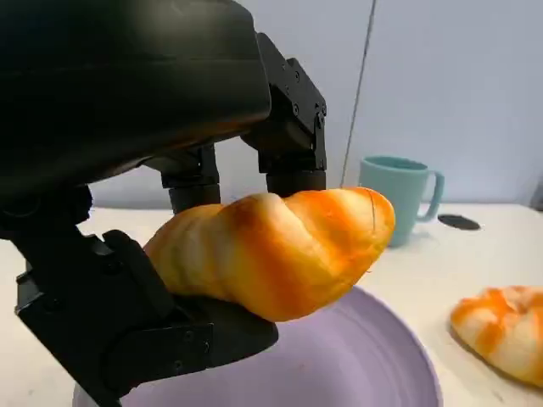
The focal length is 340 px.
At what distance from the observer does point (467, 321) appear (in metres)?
0.243

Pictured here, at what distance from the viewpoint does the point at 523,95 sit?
0.489 m

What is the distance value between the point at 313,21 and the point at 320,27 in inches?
0.43

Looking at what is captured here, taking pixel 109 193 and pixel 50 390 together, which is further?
pixel 109 193

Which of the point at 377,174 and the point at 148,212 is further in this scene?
the point at 148,212

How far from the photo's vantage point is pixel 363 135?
480 millimetres

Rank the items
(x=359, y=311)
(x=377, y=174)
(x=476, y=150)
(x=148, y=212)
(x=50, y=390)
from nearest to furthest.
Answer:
(x=50, y=390), (x=359, y=311), (x=377, y=174), (x=148, y=212), (x=476, y=150)

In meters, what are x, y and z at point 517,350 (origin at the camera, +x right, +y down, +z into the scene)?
(0.156, 0.095, 0.213)

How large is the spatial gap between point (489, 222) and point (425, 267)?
0.687 feet

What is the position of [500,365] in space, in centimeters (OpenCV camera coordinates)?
(15.0, 10.8, 22.1)

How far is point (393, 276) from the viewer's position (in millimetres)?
325

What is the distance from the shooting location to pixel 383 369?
0.209m

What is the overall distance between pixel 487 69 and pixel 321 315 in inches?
17.09

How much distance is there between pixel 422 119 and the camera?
483 millimetres

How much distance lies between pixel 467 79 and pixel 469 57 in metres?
0.029

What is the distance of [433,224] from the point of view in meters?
0.460

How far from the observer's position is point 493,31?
44.2 cm

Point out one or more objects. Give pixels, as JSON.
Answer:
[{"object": "bread", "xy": [280, 250]}]
